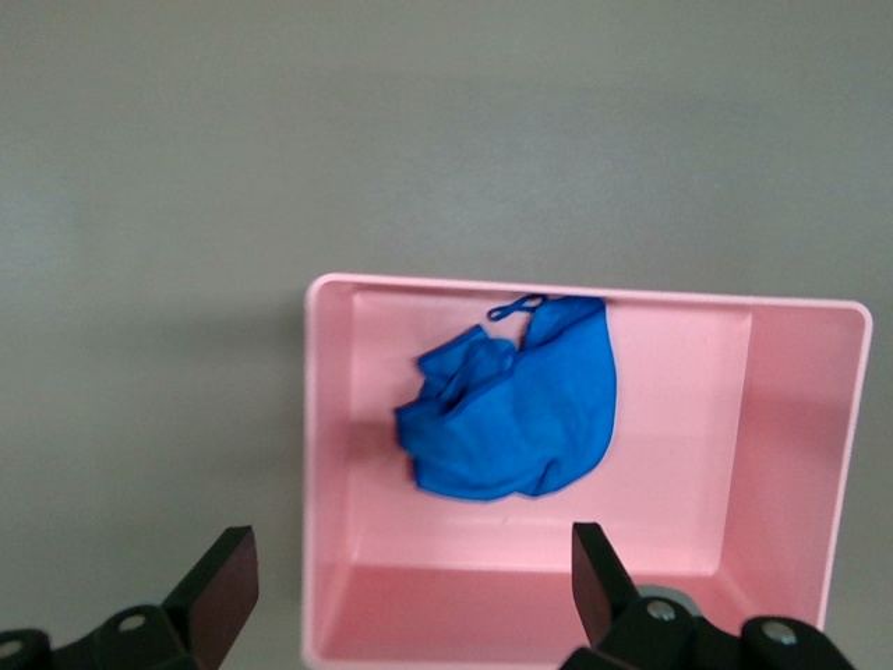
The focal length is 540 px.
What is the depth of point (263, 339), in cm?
39.8
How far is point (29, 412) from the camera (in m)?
0.399
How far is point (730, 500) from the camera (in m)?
0.425
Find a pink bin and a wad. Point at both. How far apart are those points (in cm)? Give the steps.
Pink bin: pixel (796, 462), depth ≈ 36.0 cm
Wad: pixel (518, 405), depth ≈ 37.3 cm
Gap in the image plane ≈ 18.9 cm
Depth gap = 37.3 − 36.0 = 1.3 cm
Distance = √(gap in the image plane² + depth gap²) = √(18.9² + 1.3²) = 18.9 cm
